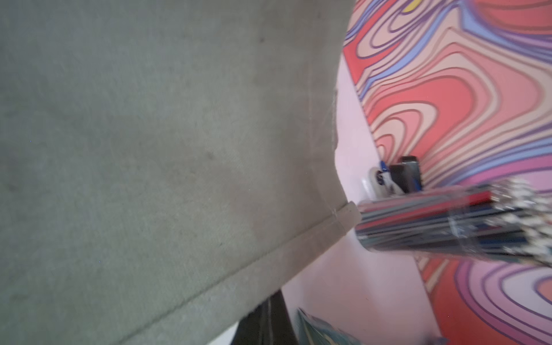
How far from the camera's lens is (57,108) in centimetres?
6.9

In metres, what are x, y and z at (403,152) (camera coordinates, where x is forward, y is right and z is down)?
(0.400, 0.282, -0.038)

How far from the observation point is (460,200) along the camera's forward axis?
215 millimetres

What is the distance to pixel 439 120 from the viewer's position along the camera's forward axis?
344 mm

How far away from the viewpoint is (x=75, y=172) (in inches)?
2.67

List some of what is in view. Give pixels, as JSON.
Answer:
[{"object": "green bag", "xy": [149, 134]}]

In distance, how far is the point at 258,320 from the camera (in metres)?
0.069

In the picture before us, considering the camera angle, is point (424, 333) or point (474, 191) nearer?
point (474, 191)

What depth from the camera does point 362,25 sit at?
422mm

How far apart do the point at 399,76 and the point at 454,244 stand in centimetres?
30.7

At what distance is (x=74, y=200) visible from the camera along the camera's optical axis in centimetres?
6.7

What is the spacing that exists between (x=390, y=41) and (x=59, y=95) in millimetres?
501

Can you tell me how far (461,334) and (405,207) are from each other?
0.312 m

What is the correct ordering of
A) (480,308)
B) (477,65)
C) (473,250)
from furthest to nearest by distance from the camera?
(480,308), (477,65), (473,250)

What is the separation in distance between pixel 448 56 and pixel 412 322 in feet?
1.407

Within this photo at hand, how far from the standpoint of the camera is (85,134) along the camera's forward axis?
0.071 metres

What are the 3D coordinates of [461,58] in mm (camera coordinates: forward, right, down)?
(310, 312, -171)

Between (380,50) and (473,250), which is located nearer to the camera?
(473,250)
